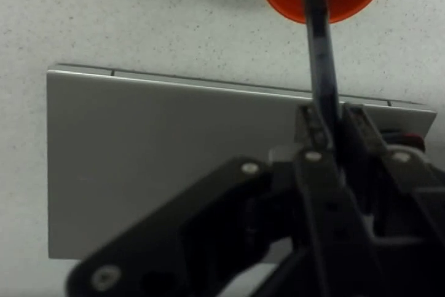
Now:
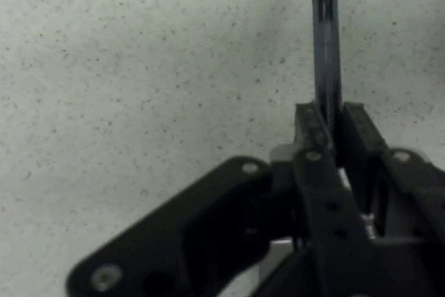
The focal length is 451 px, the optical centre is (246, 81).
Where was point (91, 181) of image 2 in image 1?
out of view
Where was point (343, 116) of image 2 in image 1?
on the gripper
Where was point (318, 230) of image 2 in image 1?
on the gripper
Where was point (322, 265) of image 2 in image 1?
on the gripper
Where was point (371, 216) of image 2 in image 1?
on the gripper
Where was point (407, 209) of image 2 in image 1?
on the gripper
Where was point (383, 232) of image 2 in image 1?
on the gripper
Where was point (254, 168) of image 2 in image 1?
on the gripper
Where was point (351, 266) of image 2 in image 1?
on the gripper
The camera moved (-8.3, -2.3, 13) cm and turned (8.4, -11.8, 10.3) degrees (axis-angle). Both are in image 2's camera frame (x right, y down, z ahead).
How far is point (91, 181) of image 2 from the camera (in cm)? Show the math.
In image 1: out of view, so can't triangulate
Depth by eye: about 26.0 cm
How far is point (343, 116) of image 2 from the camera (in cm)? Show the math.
In image 1: it moves with the camera, so can't triangulate
Depth by eye: about 16.9 cm
